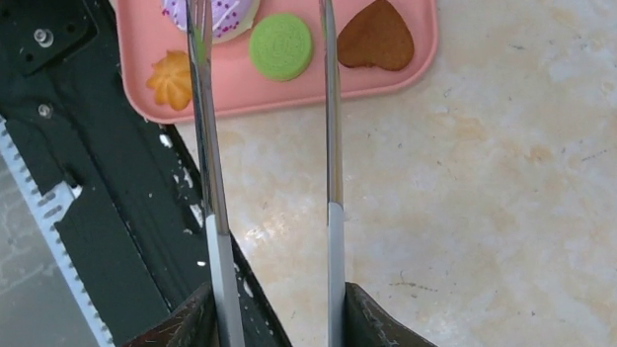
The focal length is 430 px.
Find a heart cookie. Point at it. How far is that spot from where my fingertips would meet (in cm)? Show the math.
Where the fingertips would meet: at (284, 291), depth ≈ 14.9 cm
Heart cookie: at (374, 42), depth ≈ 28.0 cm
Forward = object depth − fingertip depth = 28.0 − 14.9 = 13.1 cm
Right of the fingertips ≈ 5.6 cm
Down from the fingertips ≈ -14.5 cm
Total distance = √(forward² + right² + down²) = √(13.1² + 5.6² + (-14.5)²) = 20.3 cm
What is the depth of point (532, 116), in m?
0.28
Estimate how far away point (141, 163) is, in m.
0.32
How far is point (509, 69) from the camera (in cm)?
27.9
